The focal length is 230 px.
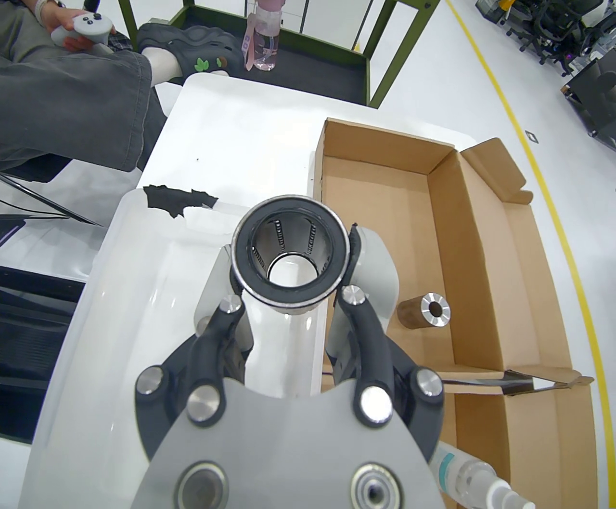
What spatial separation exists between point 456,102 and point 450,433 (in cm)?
213.4

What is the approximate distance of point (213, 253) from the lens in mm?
296

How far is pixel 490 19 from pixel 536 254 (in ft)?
14.05

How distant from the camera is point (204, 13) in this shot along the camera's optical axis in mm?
707

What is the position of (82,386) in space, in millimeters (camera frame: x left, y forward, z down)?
(182, 178, 116)

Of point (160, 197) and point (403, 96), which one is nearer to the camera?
point (160, 197)

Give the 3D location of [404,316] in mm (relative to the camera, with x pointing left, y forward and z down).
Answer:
(-133, 289, 89)

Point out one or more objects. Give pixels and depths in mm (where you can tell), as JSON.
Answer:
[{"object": "bearing", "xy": [288, 296], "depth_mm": 103}, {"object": "clear tray", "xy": [143, 288]}, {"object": "cardboard box", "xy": [380, 202], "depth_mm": 364}]

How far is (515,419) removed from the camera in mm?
220

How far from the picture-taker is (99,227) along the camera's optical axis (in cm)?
52.6

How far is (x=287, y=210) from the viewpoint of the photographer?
11.6 cm

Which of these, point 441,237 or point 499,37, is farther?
point 499,37

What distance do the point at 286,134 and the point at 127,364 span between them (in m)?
0.39

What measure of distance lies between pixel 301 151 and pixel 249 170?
0.311 feet

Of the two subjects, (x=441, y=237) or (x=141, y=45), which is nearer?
(x=441, y=237)

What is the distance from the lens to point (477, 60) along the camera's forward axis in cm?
201.4

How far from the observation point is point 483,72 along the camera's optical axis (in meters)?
1.95

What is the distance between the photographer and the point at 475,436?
23.7cm
